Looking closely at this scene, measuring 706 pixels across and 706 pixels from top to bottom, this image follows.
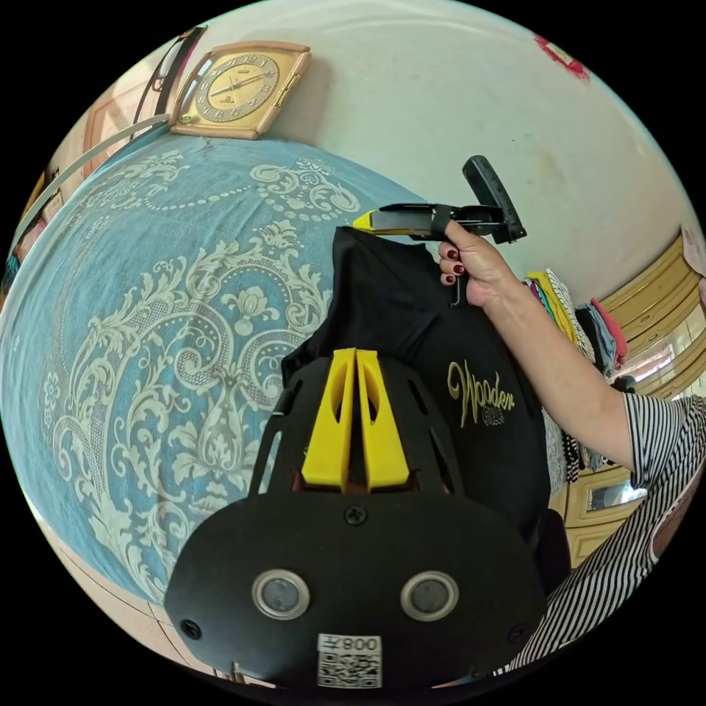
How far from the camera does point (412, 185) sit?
643 millimetres

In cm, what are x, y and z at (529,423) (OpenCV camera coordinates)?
(47.4, 18.0, 43.4)

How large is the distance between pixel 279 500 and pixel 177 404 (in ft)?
0.603

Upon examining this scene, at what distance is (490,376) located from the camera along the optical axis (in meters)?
0.407

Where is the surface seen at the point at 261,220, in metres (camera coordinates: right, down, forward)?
(-0.163, -0.235, 0.282)

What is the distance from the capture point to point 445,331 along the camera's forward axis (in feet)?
1.254

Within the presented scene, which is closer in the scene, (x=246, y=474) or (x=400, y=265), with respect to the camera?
(x=246, y=474)

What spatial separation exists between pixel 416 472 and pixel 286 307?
9.49 inches

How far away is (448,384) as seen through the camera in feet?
1.088

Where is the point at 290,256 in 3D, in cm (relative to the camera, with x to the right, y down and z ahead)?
(-10.2, -15.5, 28.1)

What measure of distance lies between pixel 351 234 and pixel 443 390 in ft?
1.061

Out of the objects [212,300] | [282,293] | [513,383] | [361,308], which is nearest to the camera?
[212,300]

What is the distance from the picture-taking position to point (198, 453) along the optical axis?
14.7cm

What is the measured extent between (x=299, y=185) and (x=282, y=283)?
1.034 feet

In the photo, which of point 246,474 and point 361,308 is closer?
point 246,474

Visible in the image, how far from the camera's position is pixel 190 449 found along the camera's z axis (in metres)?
0.144

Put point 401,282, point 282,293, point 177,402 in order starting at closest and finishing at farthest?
point 177,402
point 282,293
point 401,282

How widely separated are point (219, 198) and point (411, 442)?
1.525ft

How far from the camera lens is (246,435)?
0.576ft

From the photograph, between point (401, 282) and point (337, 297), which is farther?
point (401, 282)

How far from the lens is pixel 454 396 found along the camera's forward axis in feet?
1.076

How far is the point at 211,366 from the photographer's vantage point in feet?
0.595

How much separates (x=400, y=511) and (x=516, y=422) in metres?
0.536
